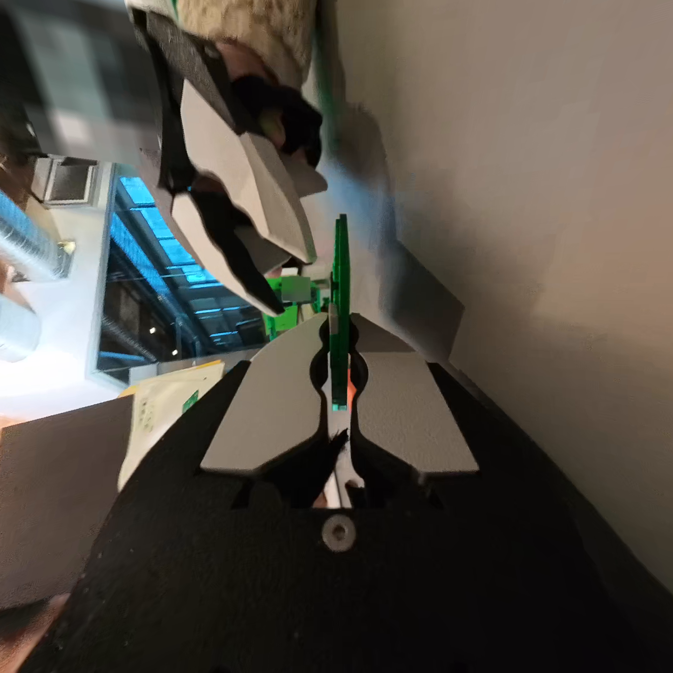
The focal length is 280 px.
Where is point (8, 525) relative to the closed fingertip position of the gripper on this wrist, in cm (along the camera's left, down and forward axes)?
(54.8, 32.6, 32.8)

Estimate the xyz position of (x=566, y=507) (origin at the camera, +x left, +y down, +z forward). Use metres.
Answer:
(-0.054, 0.040, 0.067)

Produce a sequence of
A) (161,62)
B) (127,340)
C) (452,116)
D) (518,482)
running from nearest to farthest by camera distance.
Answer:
(518,482)
(452,116)
(161,62)
(127,340)

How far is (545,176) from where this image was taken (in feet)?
0.198

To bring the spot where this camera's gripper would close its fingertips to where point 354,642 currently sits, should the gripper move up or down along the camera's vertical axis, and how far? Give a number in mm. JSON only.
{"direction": "down", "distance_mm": 51}

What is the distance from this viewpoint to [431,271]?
0.106 m

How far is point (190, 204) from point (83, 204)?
4220 millimetres

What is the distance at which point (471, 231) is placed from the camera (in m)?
0.084

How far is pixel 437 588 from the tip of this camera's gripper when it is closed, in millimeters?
112

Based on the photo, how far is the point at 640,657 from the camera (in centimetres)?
4.0

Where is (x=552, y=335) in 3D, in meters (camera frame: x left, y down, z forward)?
(-0.049, 0.000, 0.064)

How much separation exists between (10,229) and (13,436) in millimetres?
2901

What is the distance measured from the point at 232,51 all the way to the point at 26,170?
4.894m

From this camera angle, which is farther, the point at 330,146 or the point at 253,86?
the point at 330,146

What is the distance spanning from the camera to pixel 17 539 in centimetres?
46.1

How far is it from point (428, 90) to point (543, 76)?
1.85 inches

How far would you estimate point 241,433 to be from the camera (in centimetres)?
7.1

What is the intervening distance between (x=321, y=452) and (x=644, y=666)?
0.202 ft

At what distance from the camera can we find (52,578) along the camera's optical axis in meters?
0.434

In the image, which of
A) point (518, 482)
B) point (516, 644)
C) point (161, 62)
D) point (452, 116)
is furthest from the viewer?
point (161, 62)

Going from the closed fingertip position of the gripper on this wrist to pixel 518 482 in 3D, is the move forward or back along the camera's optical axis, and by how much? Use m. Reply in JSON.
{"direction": "back", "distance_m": 0.083}

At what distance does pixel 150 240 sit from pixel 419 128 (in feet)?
18.831

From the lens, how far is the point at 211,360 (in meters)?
3.854

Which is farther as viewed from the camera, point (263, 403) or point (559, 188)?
point (263, 403)

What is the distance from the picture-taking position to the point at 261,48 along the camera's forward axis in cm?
16.6

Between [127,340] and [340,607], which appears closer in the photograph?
[340,607]

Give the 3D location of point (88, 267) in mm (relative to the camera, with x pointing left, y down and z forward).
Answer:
(2509, -698, 2861)
